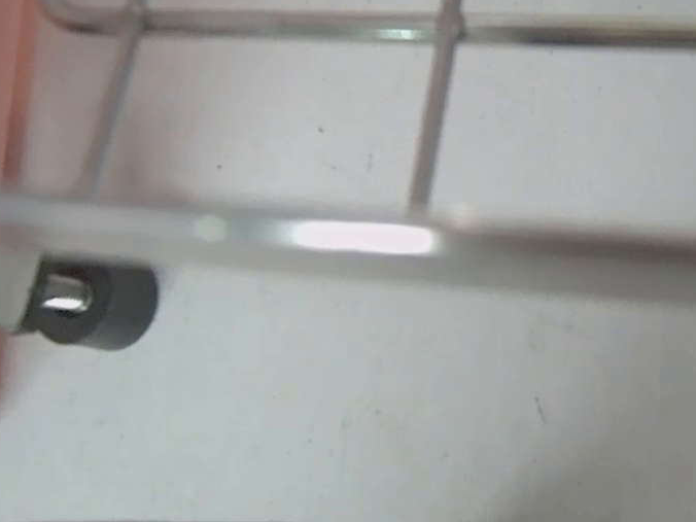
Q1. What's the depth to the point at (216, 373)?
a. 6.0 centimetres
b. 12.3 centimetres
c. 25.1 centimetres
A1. b

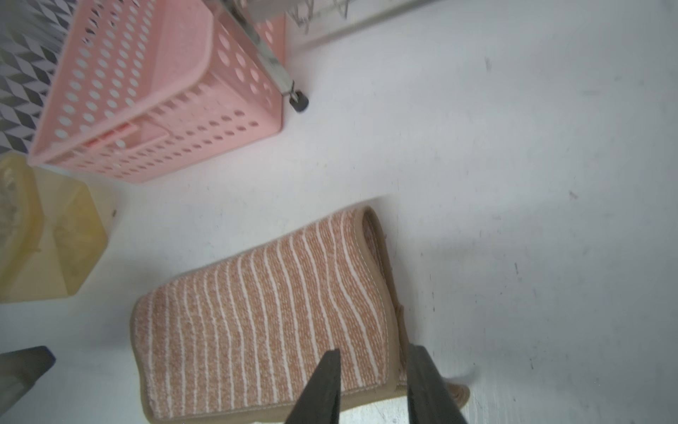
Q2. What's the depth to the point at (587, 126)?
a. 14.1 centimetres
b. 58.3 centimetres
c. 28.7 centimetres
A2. a

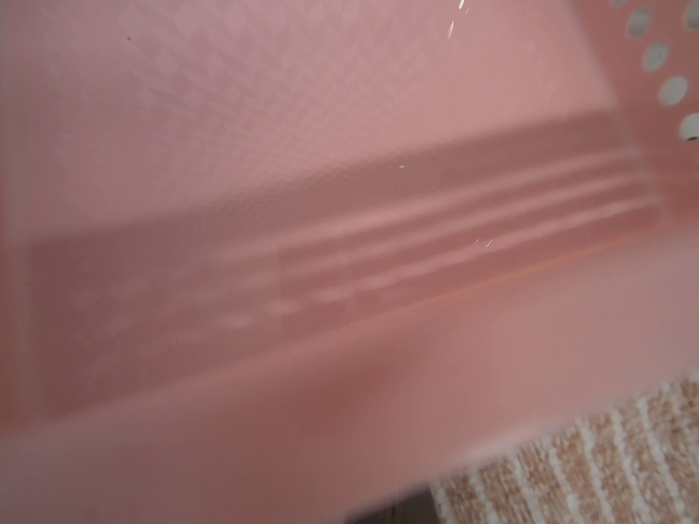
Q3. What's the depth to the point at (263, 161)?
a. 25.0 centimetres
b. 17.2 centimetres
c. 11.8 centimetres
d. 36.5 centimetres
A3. c

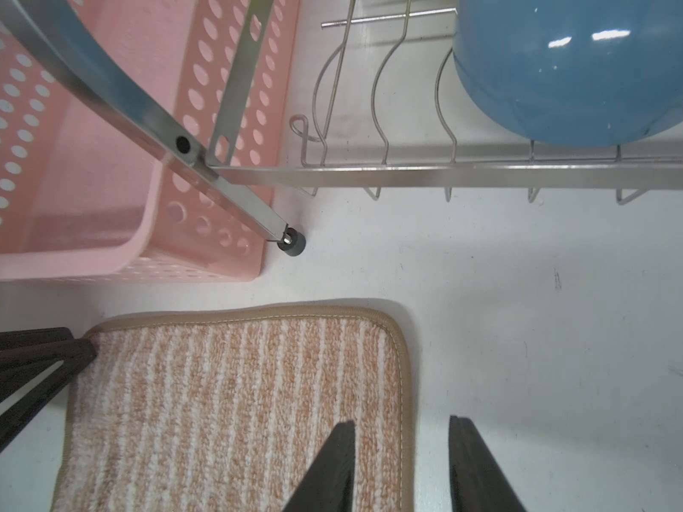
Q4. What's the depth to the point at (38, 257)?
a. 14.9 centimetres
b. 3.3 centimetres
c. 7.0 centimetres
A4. a

